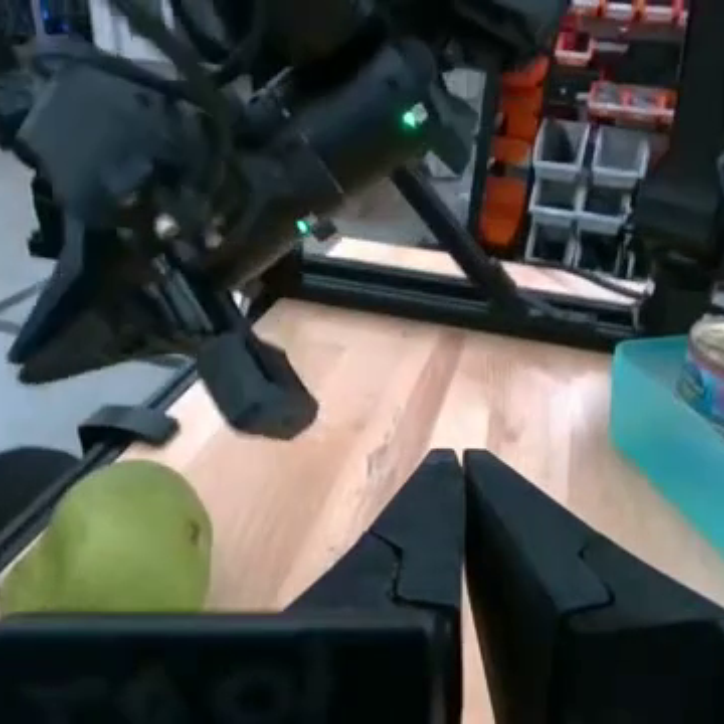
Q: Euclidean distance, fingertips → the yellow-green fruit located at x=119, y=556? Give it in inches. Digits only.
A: 8.1
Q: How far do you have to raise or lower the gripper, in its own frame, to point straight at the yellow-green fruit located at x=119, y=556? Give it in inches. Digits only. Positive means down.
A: 4.3
